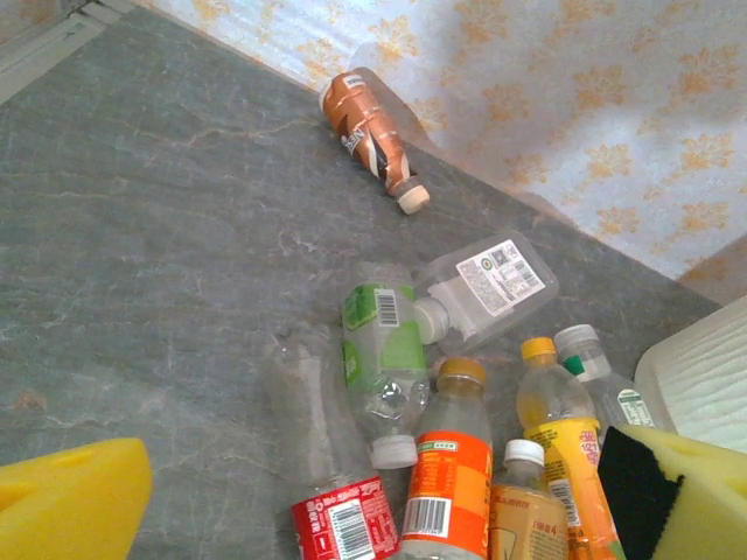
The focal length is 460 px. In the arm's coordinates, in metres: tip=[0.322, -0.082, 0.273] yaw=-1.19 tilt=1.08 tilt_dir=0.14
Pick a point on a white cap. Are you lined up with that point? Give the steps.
White cap: at (395, 452)
Where the gripper would land if lowered straight down: (216, 538)
Offset right in the picture ≈ 0.109 m
Offset up in the picture ≈ 0.054 m
Picture right, in the arm's axes = (cos(yaw), sin(yaw)) = (cos(-1.19), sin(-1.19)) = (0.372, -0.928)
Picture up, in the arm's axes = (-sin(yaw), cos(yaw)) = (0.928, 0.372)
Move = offset right × picture right + offset up × picture up = 0.109 × (0.372, -0.928) + 0.054 × (0.928, 0.372) = (0.091, -0.081) m
Goal = tip + move = (0.322, -0.082) + (0.091, -0.081) = (0.413, -0.163) m
Distance to move = √(0.091² + (-0.081)²) = 0.122 m
Lined up (within 0.02 m)? 0.122 ≥ 0.02, so no
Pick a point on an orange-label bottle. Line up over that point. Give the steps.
Orange-label bottle: at (447, 512)
Where the gripper would land if lowered straight down: (216, 538)
Offset right in the picture ≈ 0.136 m
Offset up in the picture ≈ 0.014 m
Picture right, in the arm's axes = (cos(yaw), sin(yaw)) = (cos(-1.19), sin(-1.19)) = (0.372, -0.928)
Picture up, in the arm's axes = (-sin(yaw), cos(yaw)) = (0.928, 0.372)
Move = offset right × picture right + offset up × picture up = 0.136 × (0.372, -0.928) + 0.014 × (0.928, 0.372) = (0.064, -0.121) m
Goal = tip + move = (0.322, -0.082) + (0.064, -0.121) = (0.386, -0.203) m
Distance to move = √(0.064² + (-0.121)²) = 0.137 m
Lined up before the move (within 0.02 m)? 0.137 ≥ 0.02, so no
